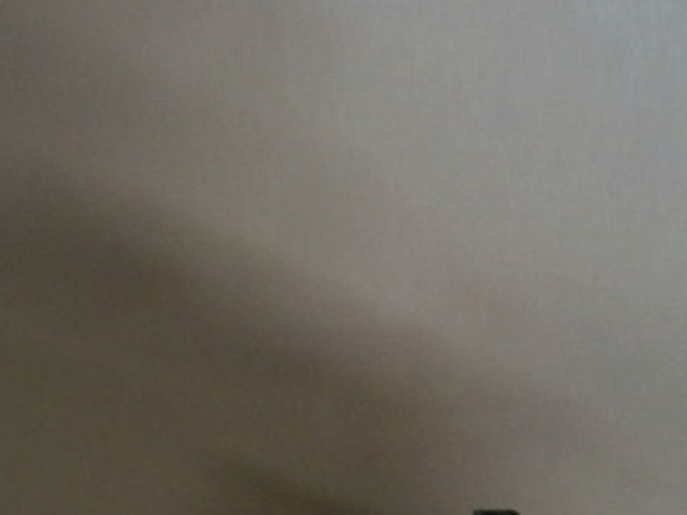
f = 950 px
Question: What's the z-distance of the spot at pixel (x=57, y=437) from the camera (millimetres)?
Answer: 240 mm.

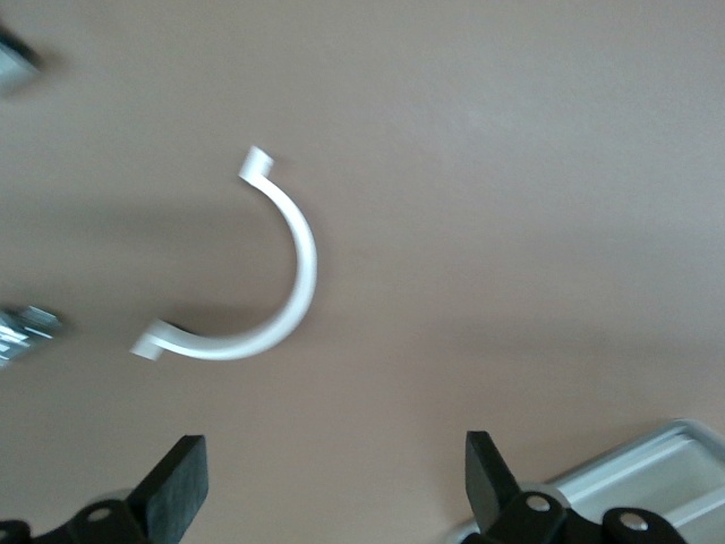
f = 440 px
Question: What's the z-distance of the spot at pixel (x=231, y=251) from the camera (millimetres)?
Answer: 365 mm.

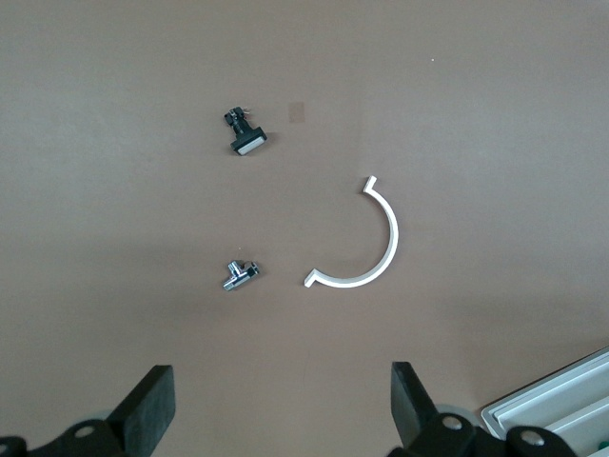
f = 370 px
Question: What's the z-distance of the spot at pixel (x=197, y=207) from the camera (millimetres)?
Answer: 568 mm.

